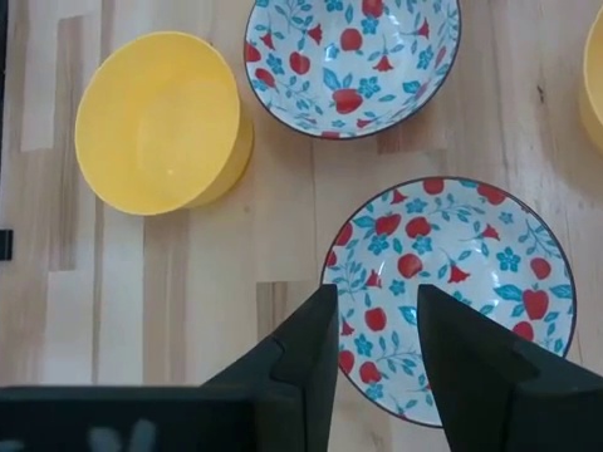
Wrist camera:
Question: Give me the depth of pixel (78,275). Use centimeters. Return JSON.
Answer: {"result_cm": 32.8}

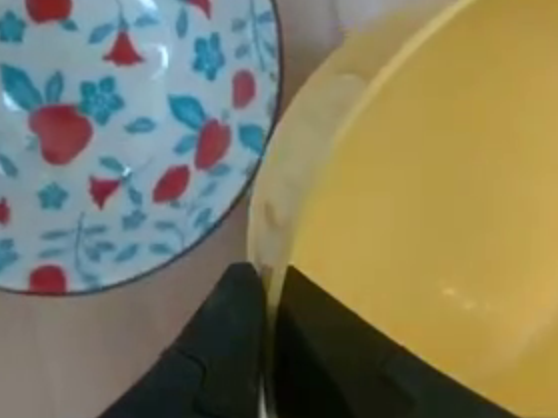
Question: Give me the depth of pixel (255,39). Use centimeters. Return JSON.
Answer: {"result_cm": 16.5}

